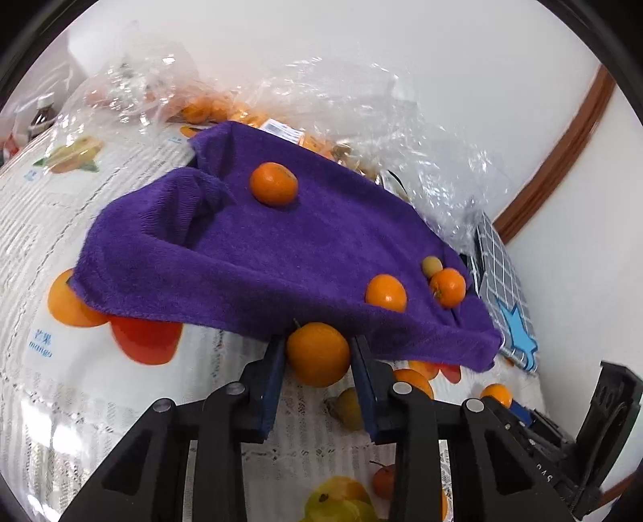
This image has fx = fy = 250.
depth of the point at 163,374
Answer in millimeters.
That's 92 millimeters.
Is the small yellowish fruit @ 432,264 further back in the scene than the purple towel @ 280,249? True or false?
True
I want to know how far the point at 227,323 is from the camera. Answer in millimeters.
Approximately 121 millimeters.
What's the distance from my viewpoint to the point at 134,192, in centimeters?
I'd estimate 10.1 centimeters.
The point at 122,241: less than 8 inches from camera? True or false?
True
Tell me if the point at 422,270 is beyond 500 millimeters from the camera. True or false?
False
